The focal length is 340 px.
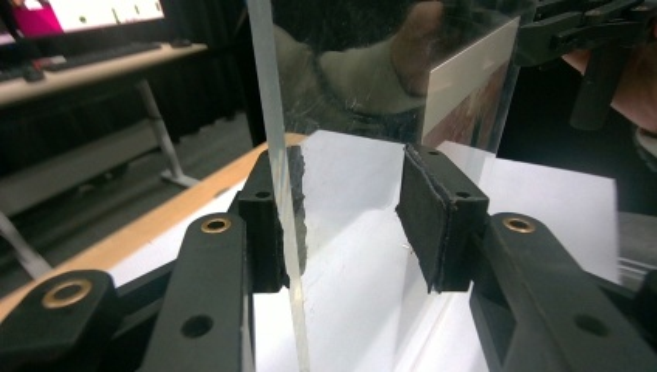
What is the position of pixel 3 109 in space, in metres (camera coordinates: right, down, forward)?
(-0.855, -0.203, 0.881)

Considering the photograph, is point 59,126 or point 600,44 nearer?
point 600,44

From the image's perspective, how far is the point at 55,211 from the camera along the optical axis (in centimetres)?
180.3

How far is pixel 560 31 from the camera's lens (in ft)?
0.690

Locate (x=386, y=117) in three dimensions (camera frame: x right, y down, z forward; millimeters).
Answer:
(21, -25, 122)

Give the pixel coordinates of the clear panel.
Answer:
(388, 70)

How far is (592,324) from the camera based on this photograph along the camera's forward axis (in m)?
0.052

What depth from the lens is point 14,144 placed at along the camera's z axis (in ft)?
4.812

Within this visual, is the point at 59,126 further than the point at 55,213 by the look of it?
No

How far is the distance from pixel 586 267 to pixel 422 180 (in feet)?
1.163

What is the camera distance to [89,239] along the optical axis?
62.54 inches

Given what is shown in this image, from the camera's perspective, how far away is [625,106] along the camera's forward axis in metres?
0.274

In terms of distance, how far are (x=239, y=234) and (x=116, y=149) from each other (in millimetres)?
1887

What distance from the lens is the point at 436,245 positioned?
0.088 m

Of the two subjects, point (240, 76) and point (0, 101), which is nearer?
point (0, 101)

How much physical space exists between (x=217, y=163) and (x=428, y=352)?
2037 millimetres

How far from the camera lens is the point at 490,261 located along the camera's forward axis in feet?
0.246
